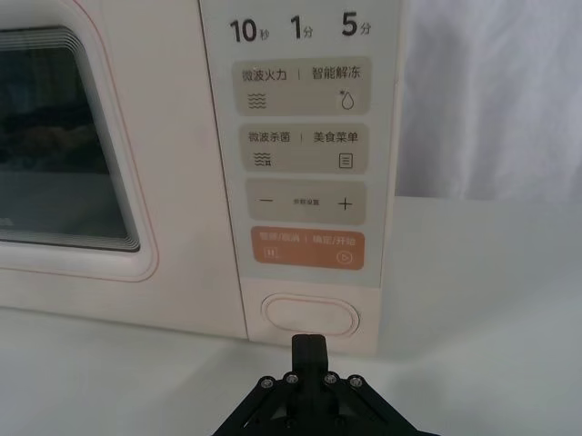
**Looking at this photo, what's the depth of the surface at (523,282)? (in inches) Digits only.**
11.3

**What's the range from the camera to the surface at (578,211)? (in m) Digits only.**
0.385

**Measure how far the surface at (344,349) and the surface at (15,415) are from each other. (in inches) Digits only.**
7.7

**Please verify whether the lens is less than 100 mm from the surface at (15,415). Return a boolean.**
false

